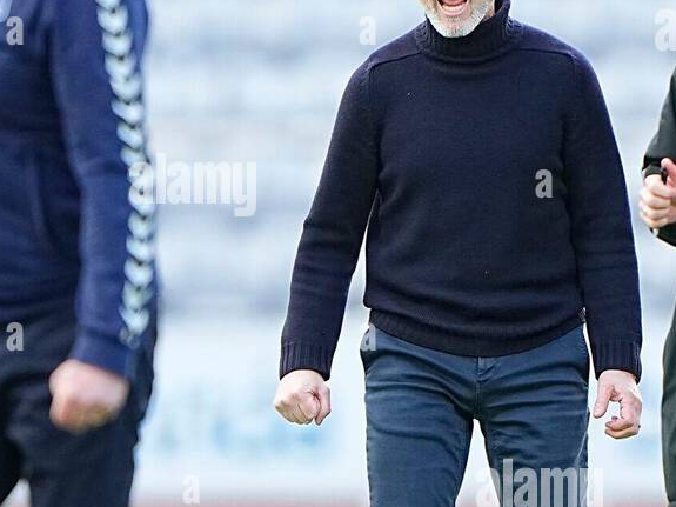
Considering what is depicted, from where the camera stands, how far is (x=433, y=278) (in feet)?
18.4

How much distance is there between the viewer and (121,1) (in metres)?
4.87

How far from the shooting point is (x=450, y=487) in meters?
5.55

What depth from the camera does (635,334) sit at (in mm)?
5635

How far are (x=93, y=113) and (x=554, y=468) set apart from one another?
1.45m

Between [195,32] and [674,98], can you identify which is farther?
[195,32]

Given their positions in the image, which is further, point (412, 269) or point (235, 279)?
point (235, 279)

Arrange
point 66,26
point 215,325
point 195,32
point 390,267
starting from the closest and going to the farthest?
point 66,26 < point 390,267 < point 215,325 < point 195,32

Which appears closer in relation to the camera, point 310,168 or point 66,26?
point 66,26

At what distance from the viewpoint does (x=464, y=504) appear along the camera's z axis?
46.0 ft

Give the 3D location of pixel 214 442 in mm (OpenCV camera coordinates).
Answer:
(-681, 1045, 13310)

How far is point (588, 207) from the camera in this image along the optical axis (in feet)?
18.6

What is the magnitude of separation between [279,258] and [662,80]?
304cm

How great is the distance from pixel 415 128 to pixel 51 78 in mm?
1070

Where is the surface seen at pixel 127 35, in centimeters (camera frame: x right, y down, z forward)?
(-42, -44, 486)

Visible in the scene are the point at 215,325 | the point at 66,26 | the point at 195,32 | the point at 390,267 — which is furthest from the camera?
the point at 195,32

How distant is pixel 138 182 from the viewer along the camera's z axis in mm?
4820

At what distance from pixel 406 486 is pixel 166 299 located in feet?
30.6

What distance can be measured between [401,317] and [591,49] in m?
11.2

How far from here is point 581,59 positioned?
18.8 ft

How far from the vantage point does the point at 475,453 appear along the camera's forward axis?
12.9 m

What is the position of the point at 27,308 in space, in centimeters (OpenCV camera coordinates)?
(-64, 11, 494)

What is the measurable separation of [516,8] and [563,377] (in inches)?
447
